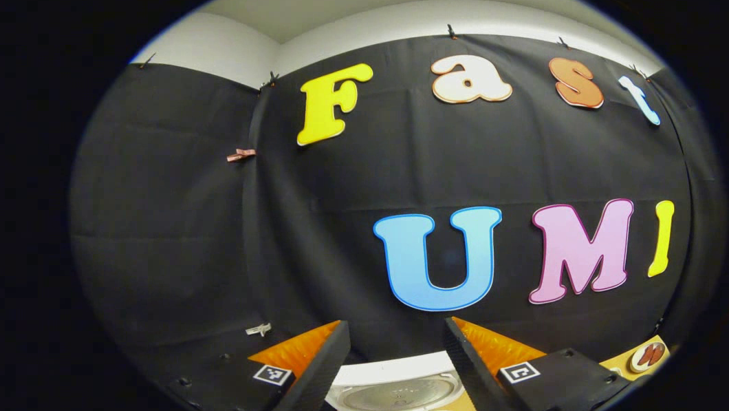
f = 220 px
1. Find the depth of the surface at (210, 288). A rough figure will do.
21 inches
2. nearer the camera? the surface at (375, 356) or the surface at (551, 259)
The surface at (551, 259)
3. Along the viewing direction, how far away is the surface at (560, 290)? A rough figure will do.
14 inches
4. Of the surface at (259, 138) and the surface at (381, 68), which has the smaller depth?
The surface at (381, 68)
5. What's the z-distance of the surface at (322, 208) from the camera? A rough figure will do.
26 inches
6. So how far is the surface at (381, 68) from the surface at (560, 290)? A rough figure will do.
37 inches
